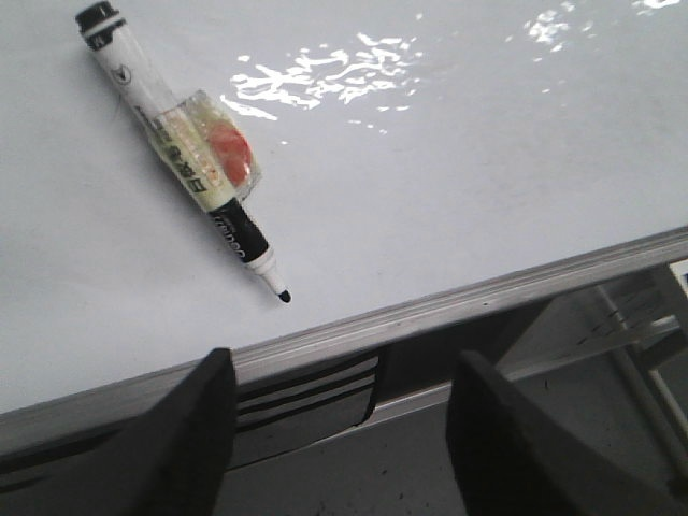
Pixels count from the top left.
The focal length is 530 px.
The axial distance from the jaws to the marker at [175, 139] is 95 mm.
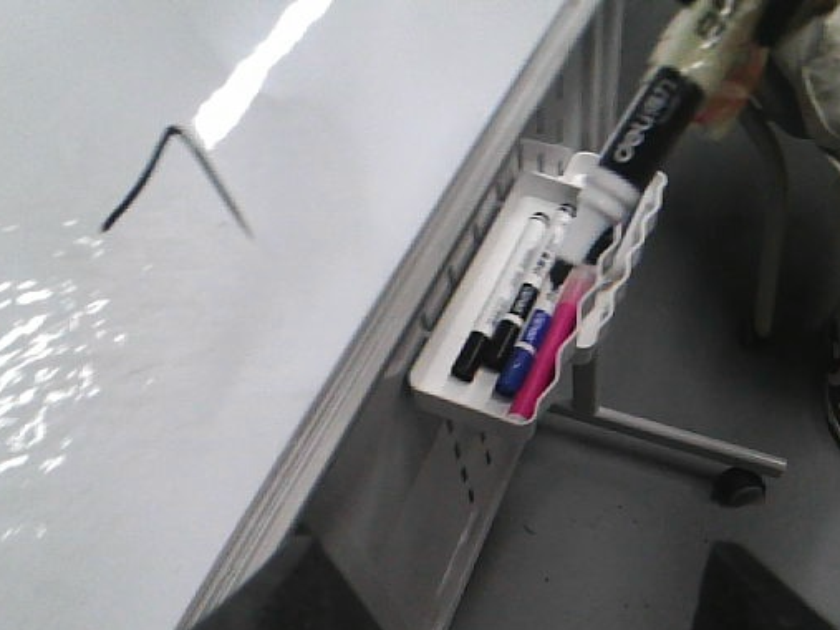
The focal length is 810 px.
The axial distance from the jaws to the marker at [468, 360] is 394 mm.
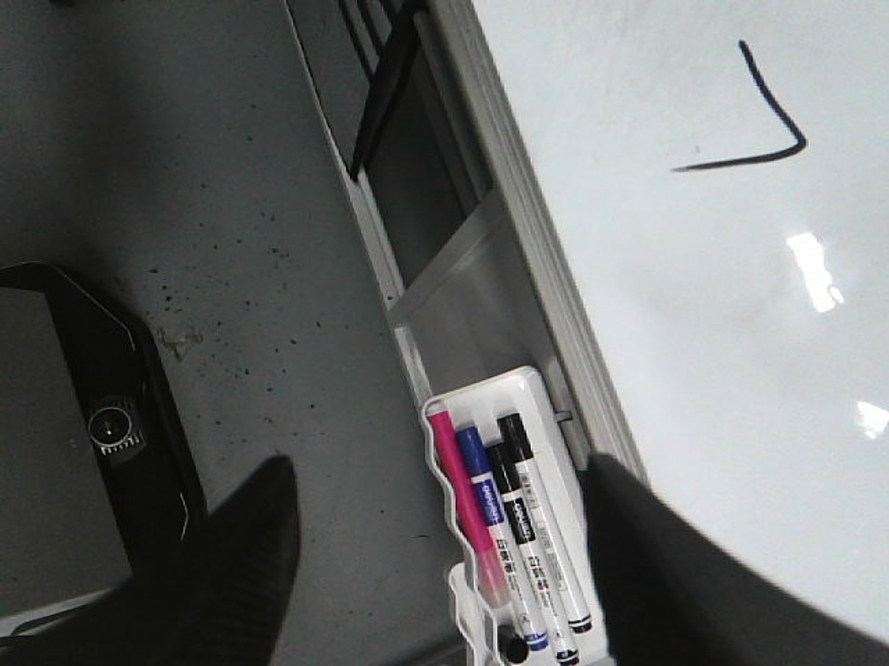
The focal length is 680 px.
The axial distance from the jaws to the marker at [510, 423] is 302 mm.
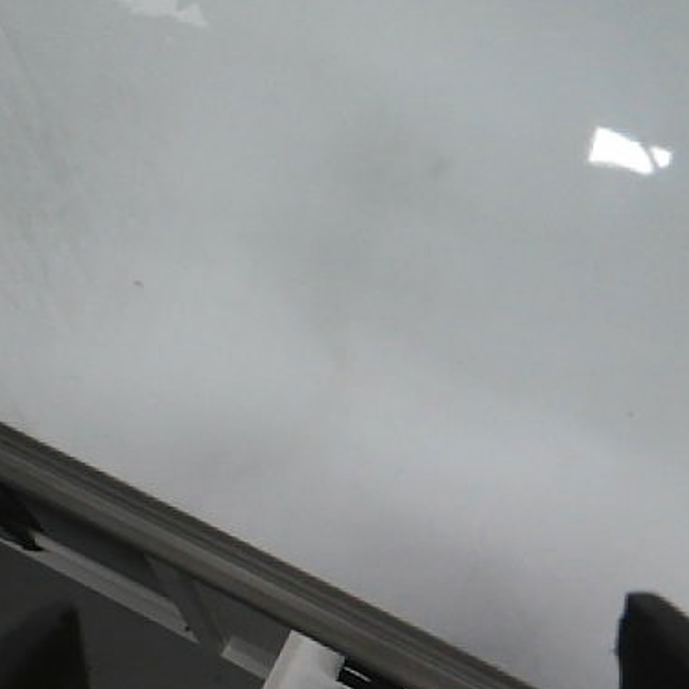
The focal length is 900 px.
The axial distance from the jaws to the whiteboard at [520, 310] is 131 mm.
